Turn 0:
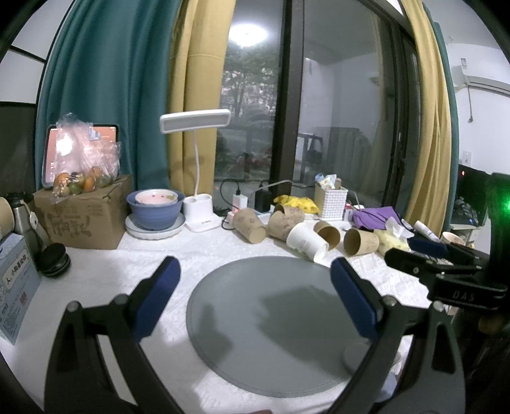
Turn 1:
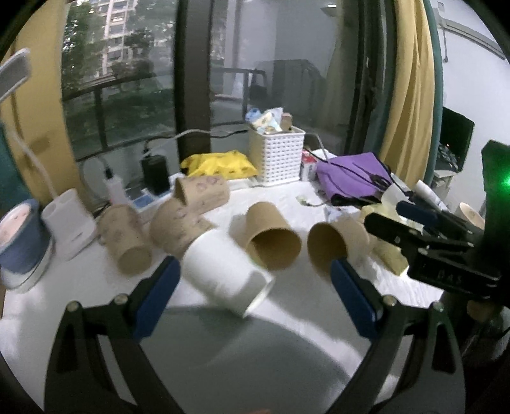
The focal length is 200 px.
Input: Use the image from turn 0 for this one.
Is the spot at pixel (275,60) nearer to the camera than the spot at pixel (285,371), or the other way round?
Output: The spot at pixel (285,371) is closest.
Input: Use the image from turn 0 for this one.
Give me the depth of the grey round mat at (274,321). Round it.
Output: The camera is 26 cm from the grey round mat at (274,321).
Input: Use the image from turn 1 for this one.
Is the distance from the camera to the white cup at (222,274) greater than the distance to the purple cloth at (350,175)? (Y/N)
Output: N
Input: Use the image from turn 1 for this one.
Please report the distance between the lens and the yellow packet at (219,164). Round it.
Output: Approximately 36 cm.
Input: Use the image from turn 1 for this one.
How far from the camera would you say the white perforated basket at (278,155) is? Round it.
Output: The depth is 38 cm.
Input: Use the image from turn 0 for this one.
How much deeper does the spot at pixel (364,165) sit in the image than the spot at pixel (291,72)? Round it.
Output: Depth difference is 38 cm.
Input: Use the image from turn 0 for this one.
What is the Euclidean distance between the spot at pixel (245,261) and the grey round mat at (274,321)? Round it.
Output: It comes to 17 cm.
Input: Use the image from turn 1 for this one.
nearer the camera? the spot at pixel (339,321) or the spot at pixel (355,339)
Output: The spot at pixel (355,339) is the nearer one.
